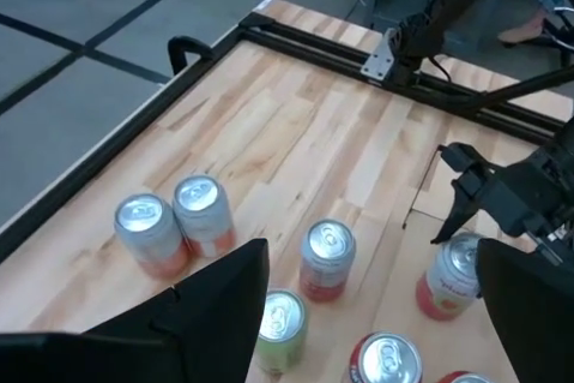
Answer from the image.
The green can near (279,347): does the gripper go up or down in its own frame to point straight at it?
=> down
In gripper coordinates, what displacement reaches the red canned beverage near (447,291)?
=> right 11.0 centimeters, then down 19.4 centimeters, then forward 26.8 centimeters
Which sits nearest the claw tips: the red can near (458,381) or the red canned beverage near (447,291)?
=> the red can
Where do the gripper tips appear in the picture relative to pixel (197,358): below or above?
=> above
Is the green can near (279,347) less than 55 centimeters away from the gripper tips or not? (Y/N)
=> Y
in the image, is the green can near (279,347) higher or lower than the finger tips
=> lower
